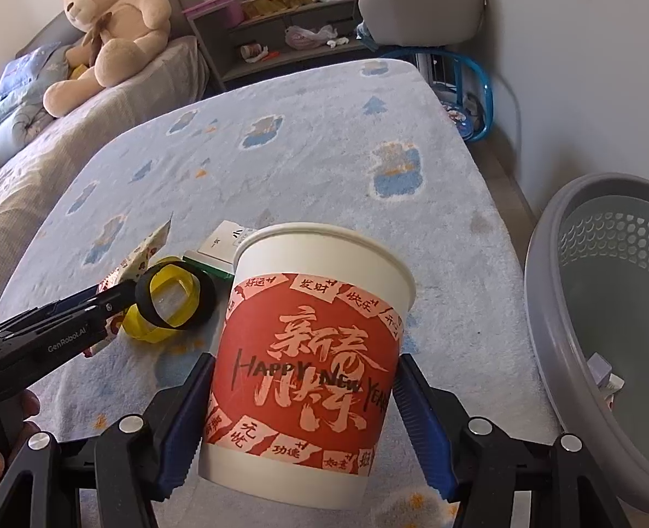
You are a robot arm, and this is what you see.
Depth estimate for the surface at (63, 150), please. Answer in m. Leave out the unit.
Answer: 0.641
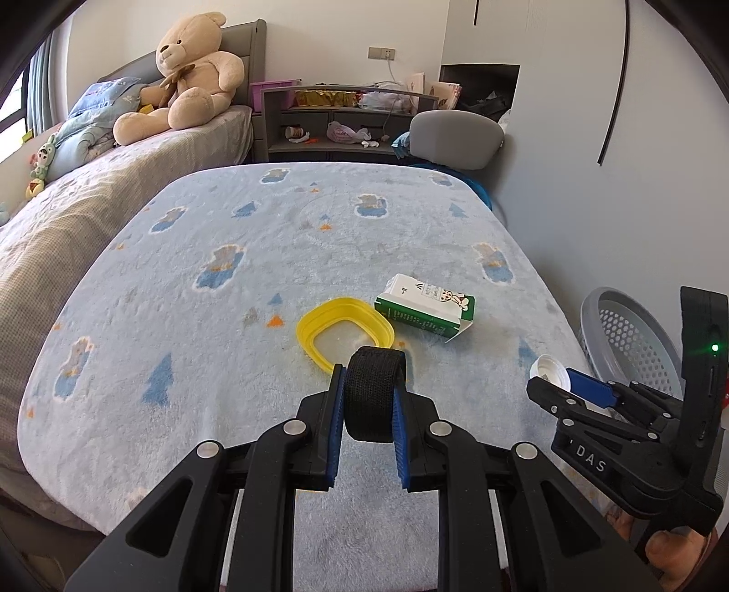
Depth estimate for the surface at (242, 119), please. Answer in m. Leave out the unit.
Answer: 1.092
